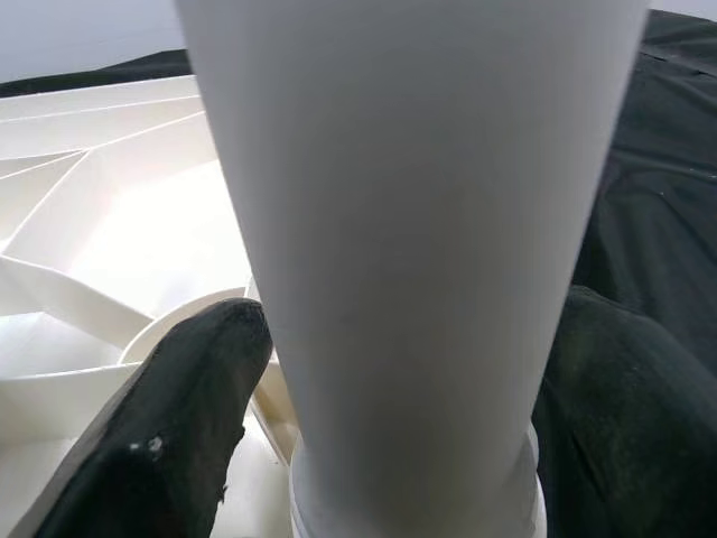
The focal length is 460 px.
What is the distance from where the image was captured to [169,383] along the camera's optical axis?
0.205 feet

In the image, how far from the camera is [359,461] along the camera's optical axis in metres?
0.07

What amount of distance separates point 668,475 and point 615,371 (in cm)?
1.4

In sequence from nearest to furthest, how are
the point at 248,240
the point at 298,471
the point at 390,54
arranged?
the point at 390,54, the point at 248,240, the point at 298,471

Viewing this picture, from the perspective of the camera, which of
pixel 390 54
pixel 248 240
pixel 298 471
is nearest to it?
pixel 390 54

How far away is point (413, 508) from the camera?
6.9cm

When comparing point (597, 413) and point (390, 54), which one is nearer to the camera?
point (390, 54)

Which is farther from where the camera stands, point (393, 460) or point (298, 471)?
point (298, 471)

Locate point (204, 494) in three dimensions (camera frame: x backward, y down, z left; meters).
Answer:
(-0.062, 0.032, 0.021)

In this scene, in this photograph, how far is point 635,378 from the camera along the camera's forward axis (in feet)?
0.21

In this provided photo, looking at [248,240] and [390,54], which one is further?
[248,240]

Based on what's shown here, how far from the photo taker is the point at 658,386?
62 millimetres

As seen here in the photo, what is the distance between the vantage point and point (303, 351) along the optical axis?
0.192ft

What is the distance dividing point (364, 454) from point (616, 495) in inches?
1.45

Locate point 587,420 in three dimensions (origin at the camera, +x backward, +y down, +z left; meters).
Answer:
(-0.070, 0.024, -0.035)

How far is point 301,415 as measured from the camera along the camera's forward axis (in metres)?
0.07

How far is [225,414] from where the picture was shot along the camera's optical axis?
7.1 centimetres

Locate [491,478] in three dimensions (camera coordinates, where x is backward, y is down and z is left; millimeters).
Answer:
(-71, 33, -21)

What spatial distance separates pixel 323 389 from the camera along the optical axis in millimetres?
60

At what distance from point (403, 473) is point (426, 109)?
0.05 meters

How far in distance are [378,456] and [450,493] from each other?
0.046 ft
